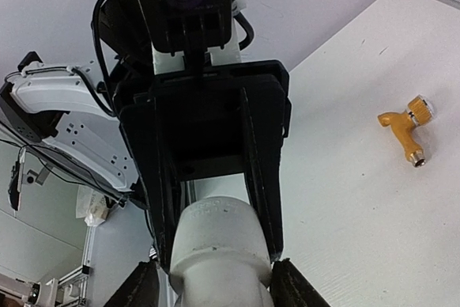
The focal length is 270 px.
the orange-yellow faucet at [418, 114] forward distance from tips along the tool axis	229 millimeters
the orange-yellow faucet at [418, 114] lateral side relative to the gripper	right
